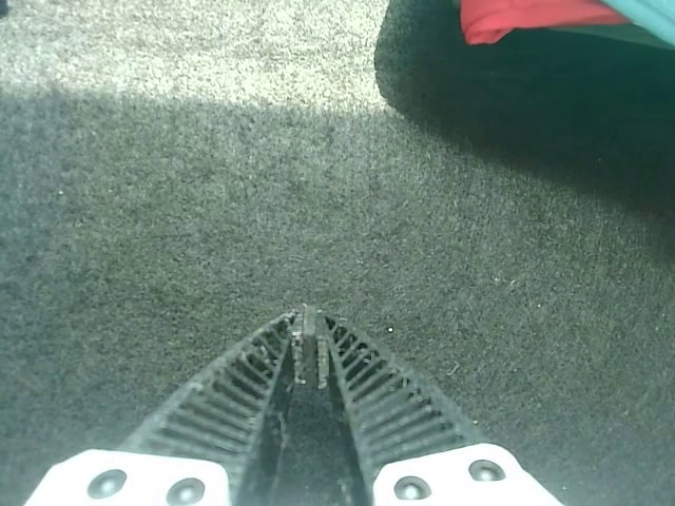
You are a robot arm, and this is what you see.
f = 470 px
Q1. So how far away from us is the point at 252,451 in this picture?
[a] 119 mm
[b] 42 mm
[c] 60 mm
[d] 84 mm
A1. [d] 84 mm

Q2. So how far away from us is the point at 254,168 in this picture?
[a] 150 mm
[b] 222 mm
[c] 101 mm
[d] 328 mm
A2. [a] 150 mm

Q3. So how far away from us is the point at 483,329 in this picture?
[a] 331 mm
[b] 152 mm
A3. [b] 152 mm

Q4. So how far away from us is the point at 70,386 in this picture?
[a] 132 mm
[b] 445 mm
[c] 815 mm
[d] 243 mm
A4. [a] 132 mm

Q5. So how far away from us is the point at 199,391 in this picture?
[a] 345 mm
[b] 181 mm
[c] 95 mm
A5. [c] 95 mm

